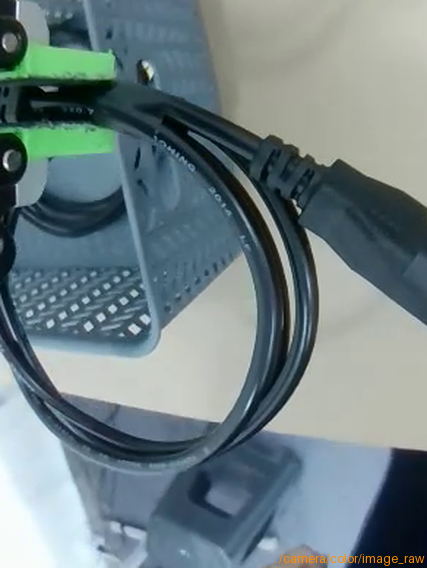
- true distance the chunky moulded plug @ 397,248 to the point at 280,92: 257 millimeters.
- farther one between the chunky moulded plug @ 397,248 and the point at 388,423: The point at 388,423.
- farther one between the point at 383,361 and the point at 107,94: The point at 383,361.
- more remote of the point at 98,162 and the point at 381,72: The point at 98,162.
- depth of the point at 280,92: 336 millimeters.
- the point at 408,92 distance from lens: 301 millimeters.
